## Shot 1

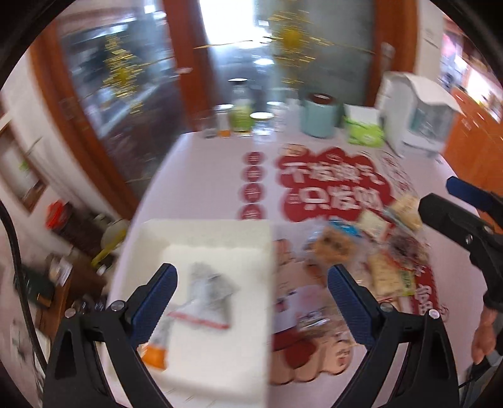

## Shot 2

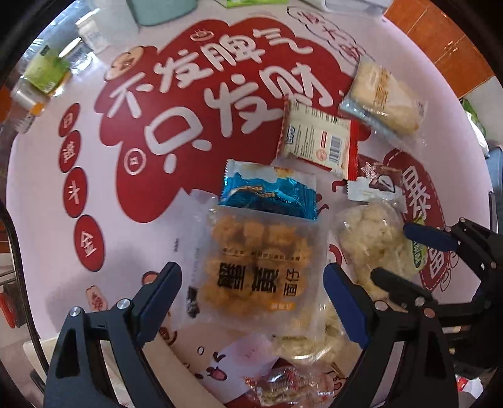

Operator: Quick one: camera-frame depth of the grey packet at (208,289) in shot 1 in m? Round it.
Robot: 0.28 metres
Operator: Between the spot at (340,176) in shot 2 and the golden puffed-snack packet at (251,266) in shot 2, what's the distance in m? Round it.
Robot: 0.12 metres
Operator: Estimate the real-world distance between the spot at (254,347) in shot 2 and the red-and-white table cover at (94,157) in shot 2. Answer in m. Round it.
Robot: 0.27 metres
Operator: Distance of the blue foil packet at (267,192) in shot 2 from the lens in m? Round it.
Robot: 0.14 metres
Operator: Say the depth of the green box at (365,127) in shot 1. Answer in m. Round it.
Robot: 0.50 metres
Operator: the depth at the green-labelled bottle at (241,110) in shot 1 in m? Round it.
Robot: 0.54 metres
